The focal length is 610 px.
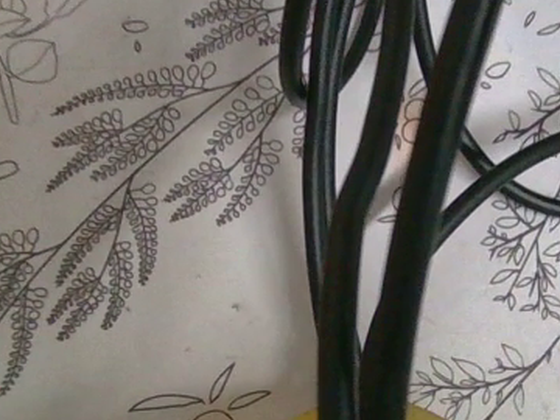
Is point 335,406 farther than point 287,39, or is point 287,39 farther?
point 287,39

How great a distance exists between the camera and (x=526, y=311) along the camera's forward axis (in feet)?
0.335

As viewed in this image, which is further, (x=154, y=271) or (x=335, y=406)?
(x=154, y=271)

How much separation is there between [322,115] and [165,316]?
0.043 metres

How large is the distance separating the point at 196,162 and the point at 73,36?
0.108 ft

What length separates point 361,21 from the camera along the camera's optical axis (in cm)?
11.2

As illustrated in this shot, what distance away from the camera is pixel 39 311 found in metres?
0.106

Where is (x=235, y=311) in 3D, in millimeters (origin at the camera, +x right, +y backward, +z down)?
(-7, -105, 17)

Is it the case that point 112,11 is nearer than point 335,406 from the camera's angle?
No

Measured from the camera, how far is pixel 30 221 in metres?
0.109

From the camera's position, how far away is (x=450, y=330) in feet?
0.335

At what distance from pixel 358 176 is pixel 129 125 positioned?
6.0 centimetres

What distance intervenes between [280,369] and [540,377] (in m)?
0.045

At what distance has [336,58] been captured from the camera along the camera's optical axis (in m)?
0.097

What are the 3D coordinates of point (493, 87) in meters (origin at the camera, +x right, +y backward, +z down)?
(0.040, -0.110, -0.023)

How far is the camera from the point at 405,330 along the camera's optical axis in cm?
5.5

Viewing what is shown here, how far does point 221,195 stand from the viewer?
10.9cm

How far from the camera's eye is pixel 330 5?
0.094 m

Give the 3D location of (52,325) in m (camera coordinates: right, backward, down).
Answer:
(-0.038, -0.106, 0.019)
